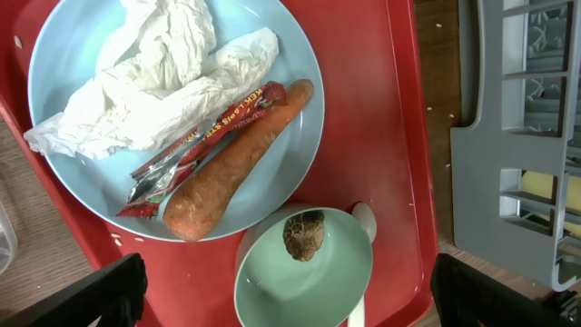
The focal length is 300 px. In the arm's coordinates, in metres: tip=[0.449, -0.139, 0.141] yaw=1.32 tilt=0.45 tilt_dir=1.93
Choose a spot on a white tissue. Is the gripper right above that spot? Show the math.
White tissue: at (152, 94)
Going straight down, the gripper lands at: (228, 182)
Offset right in the image ≈ -0.042 m
Offset up in the image ≈ 0.056 m
Image right, in the arm's axes = (cos(yaw), sin(yaw)) = (cos(1.32), sin(1.32)) = (0.248, 0.969)
Image up, in the arm's axes = (-sin(yaw), cos(yaw)) = (-0.969, 0.248)
Move = offset right × image right + offset up × image up = -0.042 × (0.248, 0.969) + 0.056 × (-0.969, 0.248) = (-0.065, -0.027) m
New position = tip + move = (0.449, -0.139) + (-0.065, -0.027) = (0.384, -0.166) m
Length of the move = √((-0.065)² + (-0.027)²) = 0.070 m
Lined up (within 0.02 m)? 0.070 ≥ 0.02, so no
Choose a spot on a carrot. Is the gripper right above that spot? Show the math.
Carrot: at (198, 203)
Going straight down, the gripper lands at: (228, 182)
Offset right in the image ≈ -0.020 m
Offset up in the image ≈ -0.010 m
Image right, in the arm's axes = (cos(yaw), sin(yaw)) = (cos(1.32), sin(1.32)) = (0.248, 0.969)
Image up, in the arm's axes = (-sin(yaw), cos(yaw)) = (-0.969, 0.248)
Move = offset right × image right + offset up × image up = -0.020 × (0.248, 0.969) + (-0.010) × (-0.969, 0.248) = (0.005, -0.022) m
New position = tip + move = (0.449, -0.139) + (0.005, -0.022) = (0.454, -0.161) m
Length of the move = √(0.005² + (-0.022)²) = 0.023 m
Lined up (within 0.02 m)? 0.023 ≥ 0.02, so no
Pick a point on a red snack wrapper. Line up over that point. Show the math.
Red snack wrapper: at (252, 108)
Going straight down, the gripper lands at: (228, 182)
Offset right in the image ≈ 0.012 m
Offset up in the image ≈ 0.050 m
Image right, in the arm's axes = (cos(yaw), sin(yaw)) = (cos(1.32), sin(1.32)) = (0.248, 0.969)
Image up, in the arm's axes = (-sin(yaw), cos(yaw)) = (-0.969, 0.248)
Move = offset right × image right + offset up × image up = 0.012 × (0.248, 0.969) + 0.050 × (-0.969, 0.248) = (-0.045, 0.024) m
New position = tip + move = (0.449, -0.139) + (-0.045, 0.024) = (0.404, -0.115) m
Length of the move = √((-0.045)² + 0.024²) = 0.051 m
Lined up to begin with (within 0.02 m)? 0.051 ≥ 0.02, so no
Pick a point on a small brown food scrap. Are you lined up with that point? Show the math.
Small brown food scrap: at (303, 232)
Going straight down, the gripper lands at: (228, 182)
Offset right in the image ≈ 0.060 m
Offset up in the image ≈ -0.049 m
Image right, in the arm's axes = (cos(yaw), sin(yaw)) = (cos(1.32), sin(1.32)) = (0.248, 0.969)
Image up, in the arm's axes = (-sin(yaw), cos(yaw)) = (-0.969, 0.248)
Move = offset right × image right + offset up × image up = 0.060 × (0.248, 0.969) + (-0.049) × (-0.969, 0.248) = (0.062, 0.046) m
New position = tip + move = (0.449, -0.139) + (0.062, 0.046) = (0.511, -0.093) m
Length of the move = √(0.062² + 0.046²) = 0.077 m
Lined up (within 0.02 m)? 0.077 ≥ 0.02, so no
